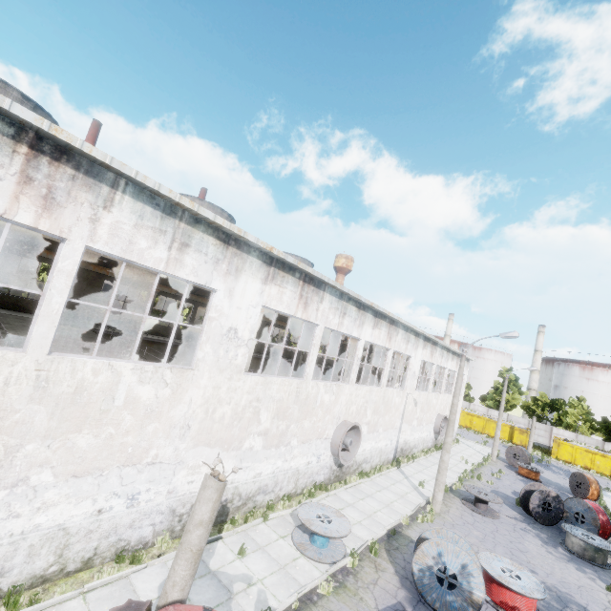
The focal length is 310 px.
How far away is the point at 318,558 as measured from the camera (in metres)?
10.4

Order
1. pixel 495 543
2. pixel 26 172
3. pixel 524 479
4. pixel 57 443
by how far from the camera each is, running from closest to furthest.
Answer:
pixel 26 172
pixel 57 443
pixel 495 543
pixel 524 479

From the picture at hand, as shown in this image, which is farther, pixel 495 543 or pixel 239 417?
pixel 495 543

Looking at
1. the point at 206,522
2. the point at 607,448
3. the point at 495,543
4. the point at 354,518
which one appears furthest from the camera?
the point at 607,448

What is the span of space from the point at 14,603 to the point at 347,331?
13.6m

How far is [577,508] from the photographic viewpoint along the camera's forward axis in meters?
18.2

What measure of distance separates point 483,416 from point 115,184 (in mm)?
54874

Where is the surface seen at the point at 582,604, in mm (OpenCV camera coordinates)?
(10560, 11397, 11633)

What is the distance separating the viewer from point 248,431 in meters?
11.6

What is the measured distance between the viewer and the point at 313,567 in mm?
10055

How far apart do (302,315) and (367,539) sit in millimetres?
9360

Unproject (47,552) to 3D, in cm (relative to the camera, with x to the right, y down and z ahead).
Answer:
(-613, 586, 725)

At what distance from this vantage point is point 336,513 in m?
12.0

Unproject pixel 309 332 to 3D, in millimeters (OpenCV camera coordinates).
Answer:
(533, 3379, 37938)

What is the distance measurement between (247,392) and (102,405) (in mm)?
4743

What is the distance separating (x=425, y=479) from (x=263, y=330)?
72.9 ft

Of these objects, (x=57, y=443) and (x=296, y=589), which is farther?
(x=296, y=589)

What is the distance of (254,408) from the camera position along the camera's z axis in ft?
38.4

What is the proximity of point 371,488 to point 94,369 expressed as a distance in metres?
15.9

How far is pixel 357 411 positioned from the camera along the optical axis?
17828 mm

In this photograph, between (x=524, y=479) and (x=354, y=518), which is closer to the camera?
(x=354, y=518)

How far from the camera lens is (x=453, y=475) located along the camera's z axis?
23281 millimetres

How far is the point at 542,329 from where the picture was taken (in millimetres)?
75562
